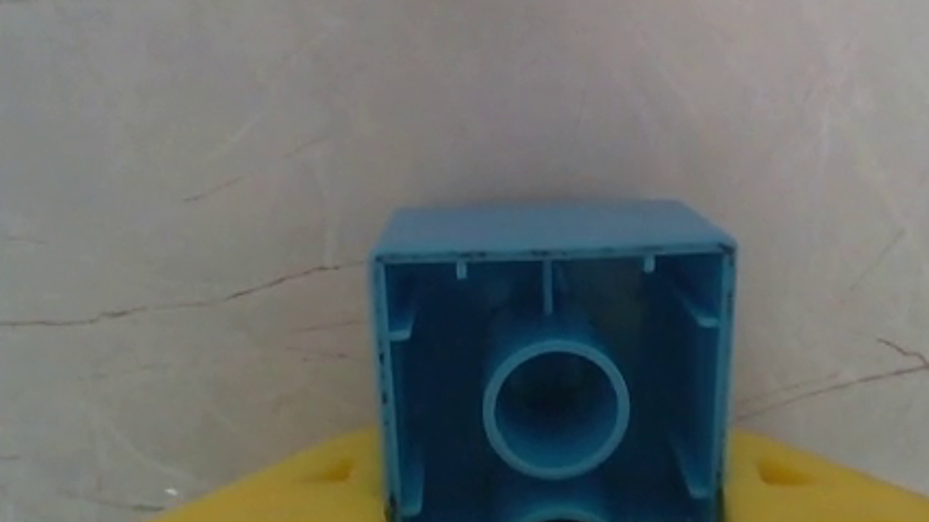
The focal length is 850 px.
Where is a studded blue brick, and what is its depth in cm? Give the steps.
Location: (555, 335)
Edge pixels: (384, 437), (723, 437)
Span in pixels = 723 − 384 = 339 px
Physical span ≈ 3.0 cm
Depth = focal length × physical span ÷ span in pixels = 850 × 3.0 ÷ 339 = 7.5 cm
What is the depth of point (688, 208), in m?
0.092
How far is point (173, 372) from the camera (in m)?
0.093
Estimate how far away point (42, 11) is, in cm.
8.7
